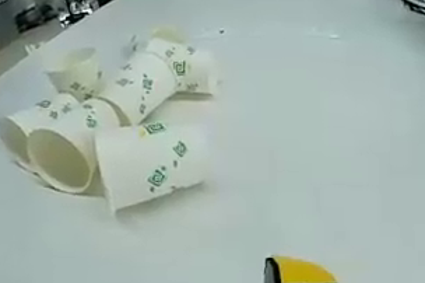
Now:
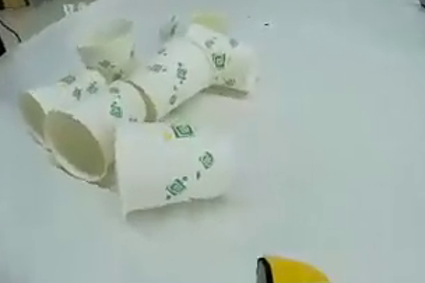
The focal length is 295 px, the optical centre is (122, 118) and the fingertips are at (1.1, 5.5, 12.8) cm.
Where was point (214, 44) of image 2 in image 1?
[174, 53]
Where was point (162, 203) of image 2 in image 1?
[147, 198]
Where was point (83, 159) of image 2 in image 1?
[68, 173]
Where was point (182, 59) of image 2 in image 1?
[146, 71]
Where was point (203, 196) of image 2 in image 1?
[184, 184]
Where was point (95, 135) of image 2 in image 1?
[77, 145]
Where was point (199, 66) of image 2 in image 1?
[163, 76]
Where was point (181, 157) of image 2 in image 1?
[157, 150]
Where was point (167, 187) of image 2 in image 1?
[148, 179]
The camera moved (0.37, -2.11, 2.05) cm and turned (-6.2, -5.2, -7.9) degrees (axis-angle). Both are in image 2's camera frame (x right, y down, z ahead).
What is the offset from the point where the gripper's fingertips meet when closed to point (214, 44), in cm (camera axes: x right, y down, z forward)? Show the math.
In image 1: (174, 53)
Lens distortion: too large to triangulate
Estimated depth: about 31.3 cm
Right of the camera: about 10.3 cm
Down from the camera: about -8.3 cm
Offset = (right, down, depth) - fingertips = (10.3, -8.3, 31.3) - (1.1, 5.5, 12.8) = (9.2, -13.8, 18.5) cm
Between the fingers? no
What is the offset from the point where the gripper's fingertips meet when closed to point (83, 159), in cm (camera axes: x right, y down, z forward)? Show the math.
In image 1: (68, 173)
Lens distortion: small
Corrected for the turn = (68, 173) rotated by (6.2, 5.2, 7.9) degrees = (91, 134)
Disparity in y = 134 - 159 = -25 px
Pixels from centre = 134 - 118 = 16 px
Depth = (focal length * move down - pixels from centre * move ahead) / disparity = (295 * (-2.11) - 16 * 2.05) / (-25) = (-622.45 - 32.8) / (-25) = -655.25 / (-25) = 26.2 cm
Right of the camera = (x - centre x) * depth / focal length = (83 - 122) * 26.2 / 295 = -3.5 cm
Down from the camera = (y - centre y) * depth / focal length = (159 - 118) * 26.2 / 295 = 3.6 cm
Offset = (right, down, depth) - fingertips = (-3.5, 3.6, 26.2) - (1.1, 5.5, 12.8) = (-4.6, -1.9, 13.4) cm
Between the fingers? no
